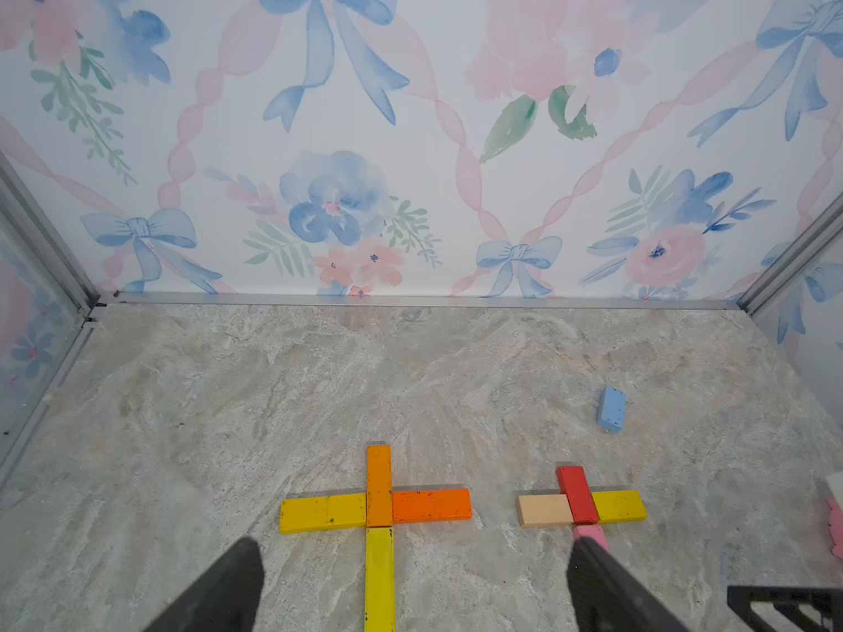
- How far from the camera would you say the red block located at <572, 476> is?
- 45.7 centimeters.
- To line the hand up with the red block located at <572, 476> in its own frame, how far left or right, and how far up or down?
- 18.8 centimeters to the right and 25.9 centimeters down.
